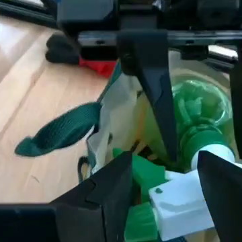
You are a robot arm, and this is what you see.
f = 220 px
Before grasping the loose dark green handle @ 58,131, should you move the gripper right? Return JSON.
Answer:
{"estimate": false}
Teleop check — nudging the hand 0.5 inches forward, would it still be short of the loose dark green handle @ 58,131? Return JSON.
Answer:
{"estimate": true}
